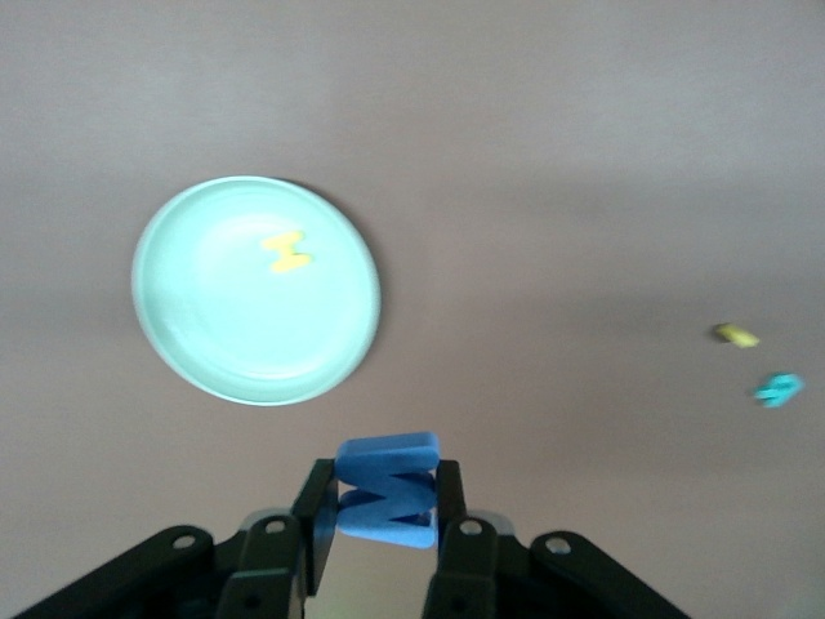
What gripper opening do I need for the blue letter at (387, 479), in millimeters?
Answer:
Approximately 26 mm
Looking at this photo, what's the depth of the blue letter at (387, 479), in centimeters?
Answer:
Approximately 14.3 cm
